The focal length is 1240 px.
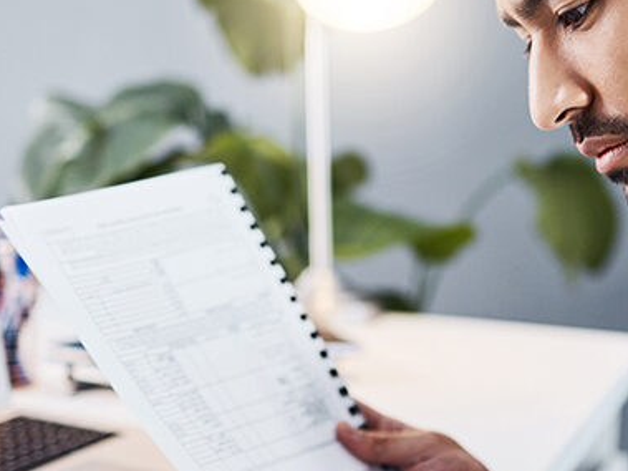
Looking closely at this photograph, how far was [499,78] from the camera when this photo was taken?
256 cm

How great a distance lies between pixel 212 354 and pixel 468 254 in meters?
1.81

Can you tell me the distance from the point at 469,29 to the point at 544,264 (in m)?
0.52

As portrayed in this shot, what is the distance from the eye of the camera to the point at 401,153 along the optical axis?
8.77 ft

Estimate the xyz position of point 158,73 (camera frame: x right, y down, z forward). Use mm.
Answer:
(-354, -370, 2856)

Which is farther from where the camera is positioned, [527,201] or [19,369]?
[527,201]

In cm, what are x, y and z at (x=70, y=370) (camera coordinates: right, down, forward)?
(-26, 14, 134)

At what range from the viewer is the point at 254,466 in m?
0.84

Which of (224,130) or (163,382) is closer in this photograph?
(163,382)

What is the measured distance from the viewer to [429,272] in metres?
2.71

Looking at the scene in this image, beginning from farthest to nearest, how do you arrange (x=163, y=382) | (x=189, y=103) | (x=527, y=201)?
(x=527, y=201) > (x=189, y=103) > (x=163, y=382)

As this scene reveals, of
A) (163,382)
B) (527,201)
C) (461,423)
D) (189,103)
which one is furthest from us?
(527,201)

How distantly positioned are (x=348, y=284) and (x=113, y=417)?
156 cm

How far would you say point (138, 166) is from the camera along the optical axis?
6.63 feet

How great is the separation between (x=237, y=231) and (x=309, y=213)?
1.17 meters

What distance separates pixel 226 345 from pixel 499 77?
177 centimetres

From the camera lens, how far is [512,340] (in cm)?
162

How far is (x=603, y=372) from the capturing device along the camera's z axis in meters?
1.46

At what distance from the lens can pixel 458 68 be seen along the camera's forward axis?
259 centimetres

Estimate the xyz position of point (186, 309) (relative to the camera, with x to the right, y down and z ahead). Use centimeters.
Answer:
(-9, 5, 89)

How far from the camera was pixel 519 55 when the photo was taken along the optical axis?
2.52m

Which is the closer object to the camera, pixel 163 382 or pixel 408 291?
pixel 163 382

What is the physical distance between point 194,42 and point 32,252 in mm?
2068
